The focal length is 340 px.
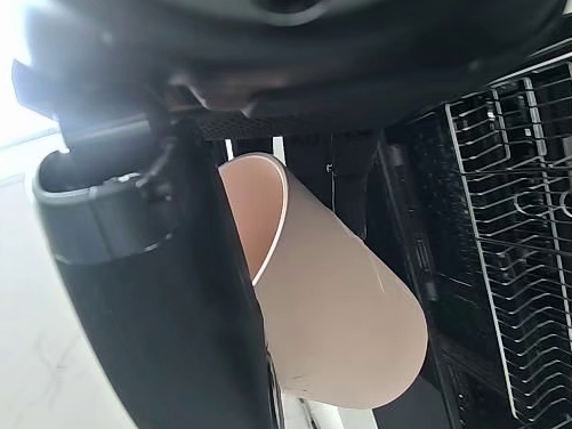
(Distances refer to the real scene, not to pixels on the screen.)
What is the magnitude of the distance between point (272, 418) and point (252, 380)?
0.049ft

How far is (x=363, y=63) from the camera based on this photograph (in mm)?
50

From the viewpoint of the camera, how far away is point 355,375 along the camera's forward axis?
0.436 feet

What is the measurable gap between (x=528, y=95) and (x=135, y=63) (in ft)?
1.636

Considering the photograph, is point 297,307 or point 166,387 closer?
point 166,387

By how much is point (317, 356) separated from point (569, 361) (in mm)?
525

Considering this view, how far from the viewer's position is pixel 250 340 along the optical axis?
0.226 ft

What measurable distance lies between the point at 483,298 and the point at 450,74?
1.528 feet

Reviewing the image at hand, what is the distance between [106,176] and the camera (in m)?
0.053

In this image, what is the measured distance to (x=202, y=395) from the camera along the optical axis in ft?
0.210

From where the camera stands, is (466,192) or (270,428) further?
(466,192)

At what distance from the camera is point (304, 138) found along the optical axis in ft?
0.434

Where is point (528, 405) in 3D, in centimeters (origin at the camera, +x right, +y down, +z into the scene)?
(31.7, 25.2, 46.8)

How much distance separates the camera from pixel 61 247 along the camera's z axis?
0.050 m

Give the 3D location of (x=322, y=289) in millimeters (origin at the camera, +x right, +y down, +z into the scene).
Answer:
(12, 25, 115)

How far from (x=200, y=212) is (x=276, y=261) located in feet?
0.161

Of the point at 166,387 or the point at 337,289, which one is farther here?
the point at 337,289

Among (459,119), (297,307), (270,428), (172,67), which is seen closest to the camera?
(172,67)

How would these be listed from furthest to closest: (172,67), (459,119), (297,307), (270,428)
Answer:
(459,119), (297,307), (270,428), (172,67)

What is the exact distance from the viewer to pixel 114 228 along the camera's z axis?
4.9 cm

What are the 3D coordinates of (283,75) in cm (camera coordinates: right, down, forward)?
(0.0, -2.0, 5.0)

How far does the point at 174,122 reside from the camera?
5.4 cm

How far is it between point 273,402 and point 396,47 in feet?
0.251
